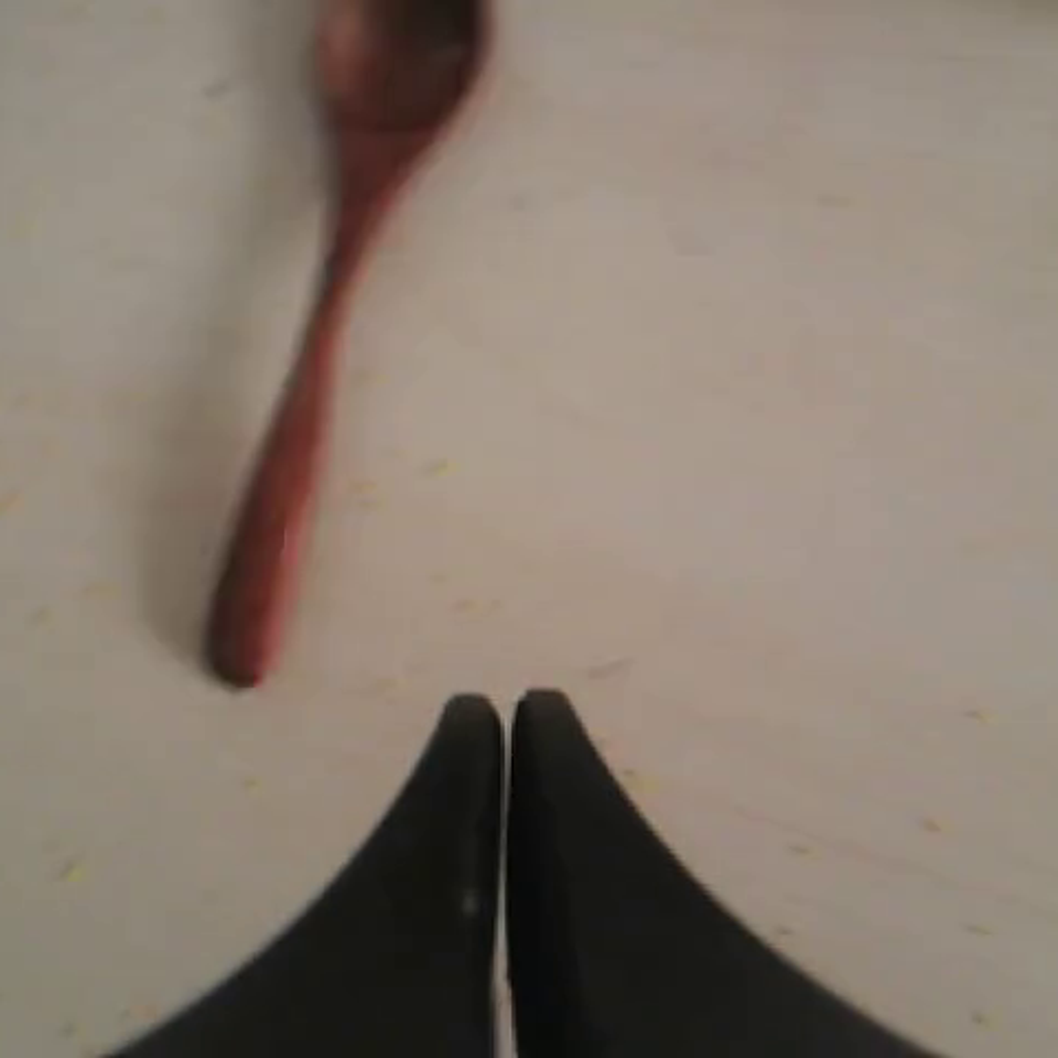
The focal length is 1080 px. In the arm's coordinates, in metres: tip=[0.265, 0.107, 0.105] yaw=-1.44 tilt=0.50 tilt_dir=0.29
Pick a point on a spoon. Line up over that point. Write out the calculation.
Spoon: at (397, 60)
Spot straight below the gripper: (545, 706)
Error right in the picture ≈ -0.037 m
Error up in the picture ≈ 0.148 m
Picture right, in the arm's axes = (cos(yaw), sin(yaw)) = (cos(-1.44), sin(-1.44)) = (0.130, -0.991)
Picture up, in the arm's axes = (-sin(yaw), cos(yaw)) = (0.991, 0.130)
Move = error right × picture right + error up × picture up = -0.037 × (0.130, -0.991) + 0.148 × (0.991, 0.130) = (0.142, 0.056) m
New position = tip + move = (0.265, 0.107) + (0.142, 0.056) = (0.407, 0.163) m
Length of the move = √(0.142² + 0.056²) = 0.153 m
Lined up before moving (within 0.02 m)? 0.153 ≥ 0.02, so no
